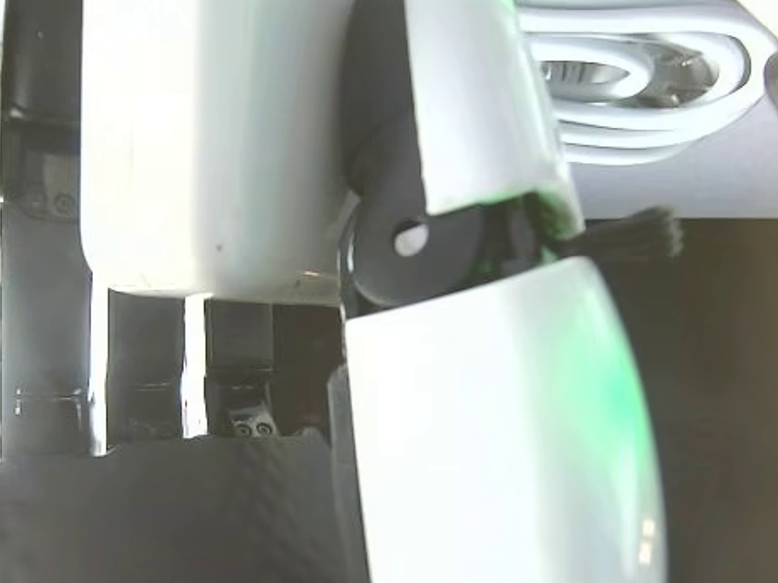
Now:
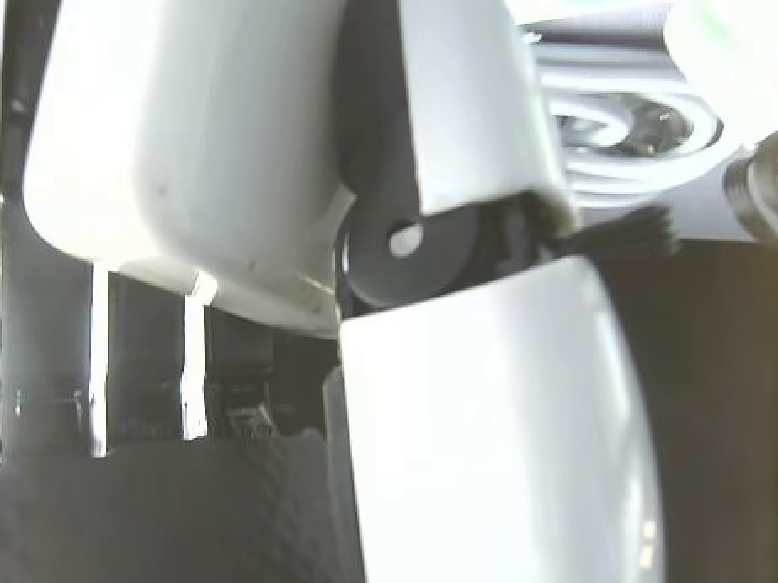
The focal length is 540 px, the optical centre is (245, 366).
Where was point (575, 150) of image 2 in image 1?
[591, 104]
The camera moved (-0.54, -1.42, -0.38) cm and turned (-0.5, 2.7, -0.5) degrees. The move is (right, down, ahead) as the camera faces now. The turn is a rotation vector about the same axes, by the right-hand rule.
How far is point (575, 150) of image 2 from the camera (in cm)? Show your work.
Same point in image 1: (591, 104)
Lens distortion: too large to triangulate
Estimated depth ≈ 19.5 cm
